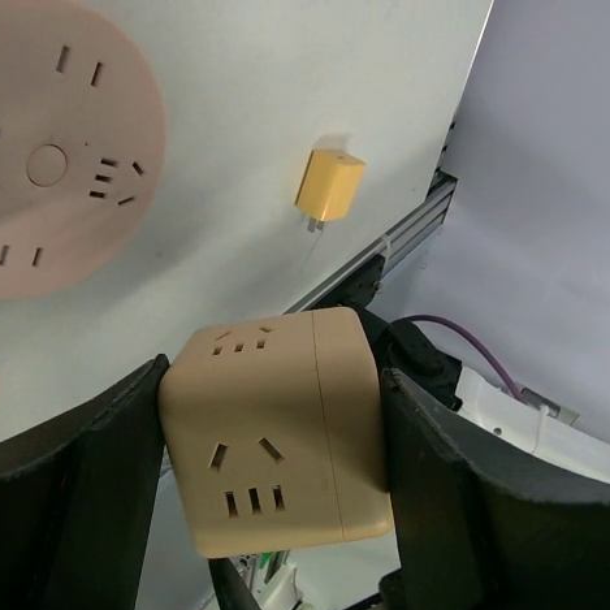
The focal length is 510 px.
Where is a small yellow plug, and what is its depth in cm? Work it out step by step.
Position in the image: (328, 186)
Edge pixels: (315, 231), (341, 150)
Size in the image = sqrt((341 - 315)^2 + (231 - 150)^2) = 85 px
Real size: about 6.2 cm
Depth = focal length * real size / size in the image = 510 * 6.2 / 85 = 37.2 cm
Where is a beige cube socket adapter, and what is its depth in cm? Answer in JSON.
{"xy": [276, 437], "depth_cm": 12.8}
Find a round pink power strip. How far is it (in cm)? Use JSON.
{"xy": [21, 143], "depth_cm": 15.4}
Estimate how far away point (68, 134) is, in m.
0.165
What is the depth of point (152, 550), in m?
0.491
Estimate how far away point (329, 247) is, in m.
0.459
